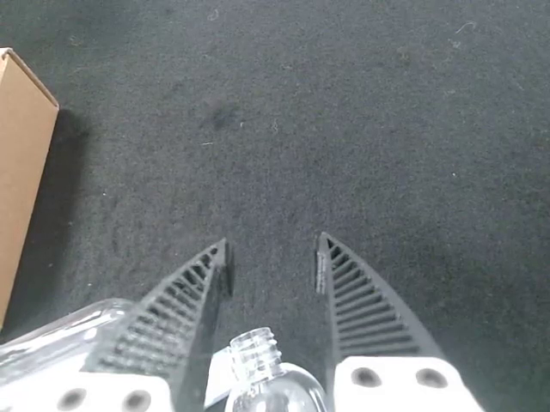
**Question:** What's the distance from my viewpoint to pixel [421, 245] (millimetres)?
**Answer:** 195

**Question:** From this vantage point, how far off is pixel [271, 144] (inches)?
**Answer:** 9.3

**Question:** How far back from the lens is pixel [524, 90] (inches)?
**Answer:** 9.1

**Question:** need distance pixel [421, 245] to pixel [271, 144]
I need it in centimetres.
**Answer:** 10.2

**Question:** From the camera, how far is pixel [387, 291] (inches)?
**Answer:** 4.1

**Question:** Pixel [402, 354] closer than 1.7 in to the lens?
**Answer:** No.

